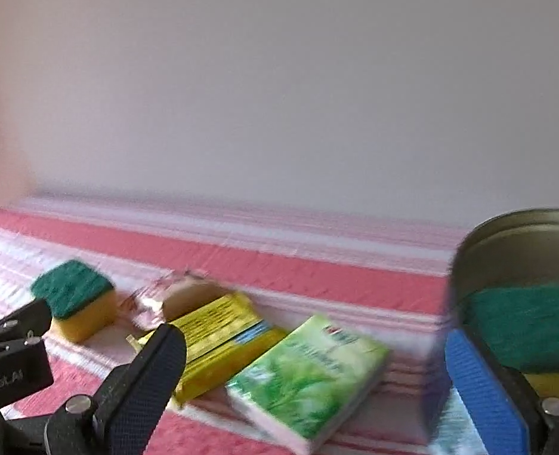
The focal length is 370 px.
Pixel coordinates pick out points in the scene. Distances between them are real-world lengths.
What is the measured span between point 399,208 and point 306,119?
0.14 metres

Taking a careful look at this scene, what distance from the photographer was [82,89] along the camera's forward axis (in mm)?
442

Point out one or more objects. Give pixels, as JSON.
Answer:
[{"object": "tissue pack", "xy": [310, 378]}, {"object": "sponge", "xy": [537, 325]}]

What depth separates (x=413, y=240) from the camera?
1.226 ft

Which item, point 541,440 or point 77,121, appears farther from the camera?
point 77,121

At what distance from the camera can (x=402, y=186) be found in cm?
38.5

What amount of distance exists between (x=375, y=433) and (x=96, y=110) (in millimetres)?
497

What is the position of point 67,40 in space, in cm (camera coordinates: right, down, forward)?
(-30.8, -26.2, 41.1)

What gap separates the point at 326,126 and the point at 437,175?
5.15 inches

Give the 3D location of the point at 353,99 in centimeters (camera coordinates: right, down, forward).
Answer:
(7.4, -13.1, 35.3)

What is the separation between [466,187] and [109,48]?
18.52 inches

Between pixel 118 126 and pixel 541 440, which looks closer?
pixel 541 440

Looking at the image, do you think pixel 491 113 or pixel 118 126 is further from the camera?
pixel 118 126

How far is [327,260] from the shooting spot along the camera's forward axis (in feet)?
1.16

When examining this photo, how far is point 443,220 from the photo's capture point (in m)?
0.39

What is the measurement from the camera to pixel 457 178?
1.180 feet

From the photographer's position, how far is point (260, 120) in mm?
394

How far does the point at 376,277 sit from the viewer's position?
1.071 feet
